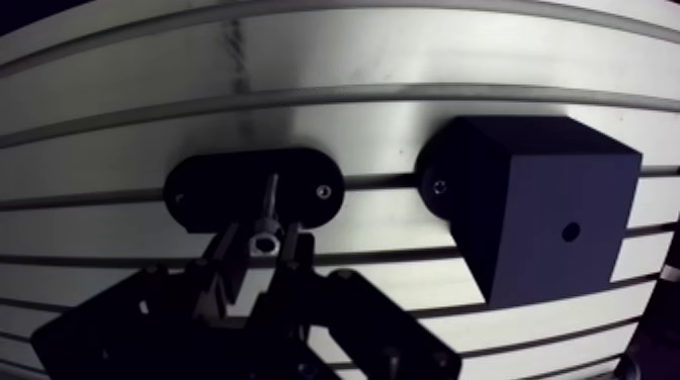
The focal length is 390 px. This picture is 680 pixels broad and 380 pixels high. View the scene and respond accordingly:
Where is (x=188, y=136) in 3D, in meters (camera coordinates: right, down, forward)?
(-0.083, -0.036, 0.206)

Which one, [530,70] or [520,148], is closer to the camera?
[520,148]

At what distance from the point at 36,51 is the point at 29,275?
0.188 metres

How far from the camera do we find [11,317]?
274 mm

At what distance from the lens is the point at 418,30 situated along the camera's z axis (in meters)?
0.183

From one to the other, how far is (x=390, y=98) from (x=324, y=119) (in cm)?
3.7

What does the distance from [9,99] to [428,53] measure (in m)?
0.272

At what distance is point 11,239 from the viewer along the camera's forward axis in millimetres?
235

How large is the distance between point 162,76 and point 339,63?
97 millimetres

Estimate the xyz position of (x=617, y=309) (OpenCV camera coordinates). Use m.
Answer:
(0.249, 0.097, 0.266)

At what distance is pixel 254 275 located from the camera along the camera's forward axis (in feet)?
0.801

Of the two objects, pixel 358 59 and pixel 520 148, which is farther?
pixel 358 59

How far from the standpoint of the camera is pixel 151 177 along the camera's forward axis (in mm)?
215

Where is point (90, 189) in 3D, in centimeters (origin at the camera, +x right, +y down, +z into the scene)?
(-16.1, -0.7, 21.7)

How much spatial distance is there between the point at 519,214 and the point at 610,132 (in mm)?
127

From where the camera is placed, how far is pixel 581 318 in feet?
0.875

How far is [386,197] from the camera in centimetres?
22.2

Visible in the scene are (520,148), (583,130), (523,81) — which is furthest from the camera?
(523,81)

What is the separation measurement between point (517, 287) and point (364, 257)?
4.11 inches

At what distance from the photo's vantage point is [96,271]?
24.5cm

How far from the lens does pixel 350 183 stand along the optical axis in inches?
8.86

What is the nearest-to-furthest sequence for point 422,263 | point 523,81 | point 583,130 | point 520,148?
point 520,148 → point 583,130 → point 523,81 → point 422,263

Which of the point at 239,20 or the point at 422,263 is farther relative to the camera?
the point at 422,263
